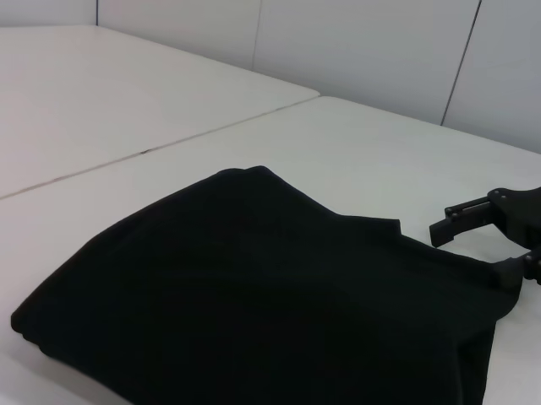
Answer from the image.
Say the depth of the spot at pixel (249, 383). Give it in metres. 0.271
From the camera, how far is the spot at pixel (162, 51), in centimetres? 96.8
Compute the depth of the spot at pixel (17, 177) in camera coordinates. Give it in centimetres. 43.8
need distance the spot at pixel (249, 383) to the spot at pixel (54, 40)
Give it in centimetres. 81.6
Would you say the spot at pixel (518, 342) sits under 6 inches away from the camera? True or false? false
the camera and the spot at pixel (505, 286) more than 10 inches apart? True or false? true
